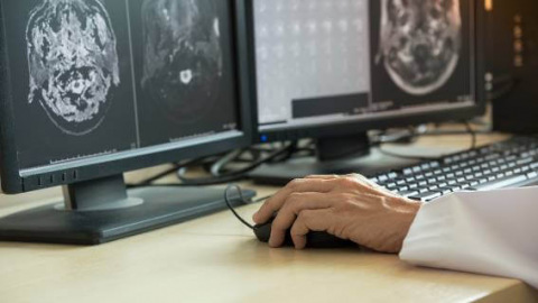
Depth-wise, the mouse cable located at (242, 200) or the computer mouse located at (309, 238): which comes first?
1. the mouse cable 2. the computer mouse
2
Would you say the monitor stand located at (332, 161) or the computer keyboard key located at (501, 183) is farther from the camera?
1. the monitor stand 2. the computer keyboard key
1
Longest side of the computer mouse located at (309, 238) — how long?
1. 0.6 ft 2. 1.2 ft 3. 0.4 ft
3
